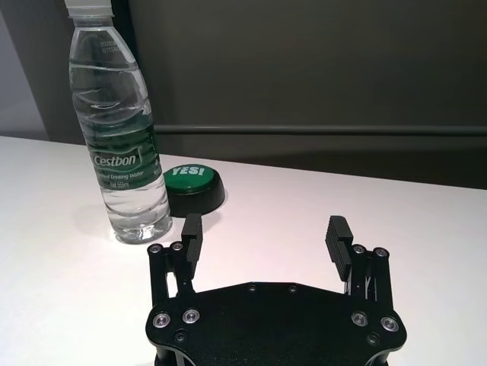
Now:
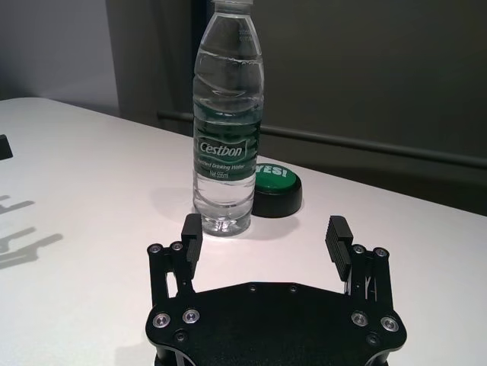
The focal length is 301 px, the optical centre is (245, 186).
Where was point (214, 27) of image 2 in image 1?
[80, 41]
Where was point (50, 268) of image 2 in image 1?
out of view
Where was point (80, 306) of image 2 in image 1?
out of view
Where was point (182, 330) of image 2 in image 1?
on the gripper
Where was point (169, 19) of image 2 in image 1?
hidden
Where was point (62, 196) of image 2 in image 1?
out of view
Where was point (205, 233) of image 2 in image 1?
[125, 244]
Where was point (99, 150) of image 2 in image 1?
[19, 177]
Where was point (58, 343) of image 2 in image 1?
out of view
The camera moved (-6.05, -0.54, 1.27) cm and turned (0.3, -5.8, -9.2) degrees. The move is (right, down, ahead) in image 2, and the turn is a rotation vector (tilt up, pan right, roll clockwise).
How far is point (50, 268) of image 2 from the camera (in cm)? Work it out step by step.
In image 1: out of view, so can't triangulate
Depth by eye ≈ 26.5 cm
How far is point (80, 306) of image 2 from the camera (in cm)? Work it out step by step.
In image 1: out of view, so can't triangulate
Depth by eye ≈ 23.3 cm
